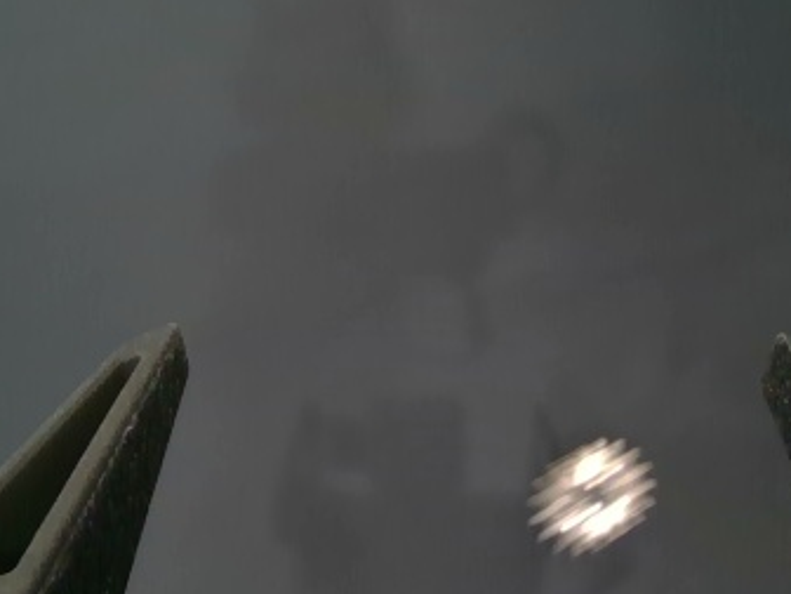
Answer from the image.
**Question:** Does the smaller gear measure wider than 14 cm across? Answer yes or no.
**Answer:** No

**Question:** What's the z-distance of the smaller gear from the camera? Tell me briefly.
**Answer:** The smaller gear lies at roughly 34.6 cm from the camera.

